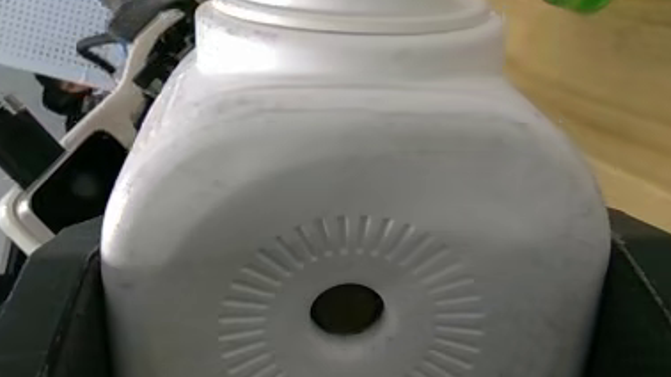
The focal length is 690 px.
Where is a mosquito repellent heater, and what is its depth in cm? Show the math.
Pixel: (347, 312)
Edges: (109, 205), (604, 205)
Span in pixels = 604 - 109 = 495 px
Physical span ≈ 5.3 cm
Depth = focal length × physical span / span in pixels = 690 × 5.3 / 495 = 7.4 cm
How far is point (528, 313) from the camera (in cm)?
7.5
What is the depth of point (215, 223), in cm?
7.1
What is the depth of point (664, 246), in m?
0.08
